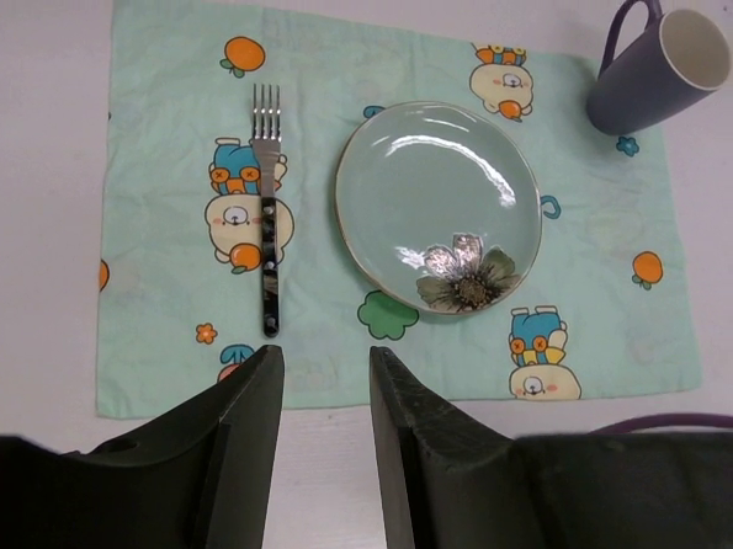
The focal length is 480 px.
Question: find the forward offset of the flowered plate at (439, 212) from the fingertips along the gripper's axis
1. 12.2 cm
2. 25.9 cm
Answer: 2. 25.9 cm

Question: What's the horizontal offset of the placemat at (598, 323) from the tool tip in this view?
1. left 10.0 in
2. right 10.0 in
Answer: 2. right 10.0 in

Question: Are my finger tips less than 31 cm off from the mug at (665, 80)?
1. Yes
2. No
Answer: 2. No

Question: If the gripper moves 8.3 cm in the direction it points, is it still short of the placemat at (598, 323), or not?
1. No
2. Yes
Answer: 2. Yes

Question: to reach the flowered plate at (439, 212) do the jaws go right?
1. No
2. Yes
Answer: 2. Yes

